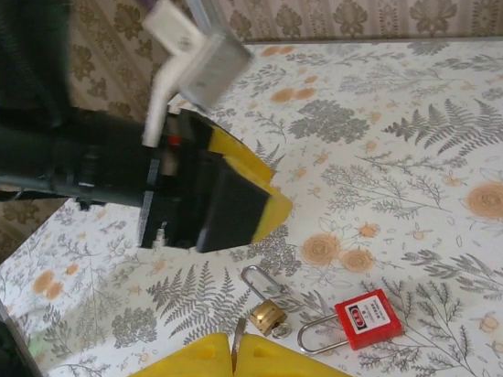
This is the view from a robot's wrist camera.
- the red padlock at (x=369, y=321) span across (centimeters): 4.1
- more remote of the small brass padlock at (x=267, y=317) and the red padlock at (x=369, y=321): small brass padlock
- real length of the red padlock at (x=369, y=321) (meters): 0.090
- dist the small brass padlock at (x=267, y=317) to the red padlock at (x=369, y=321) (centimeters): 9.6
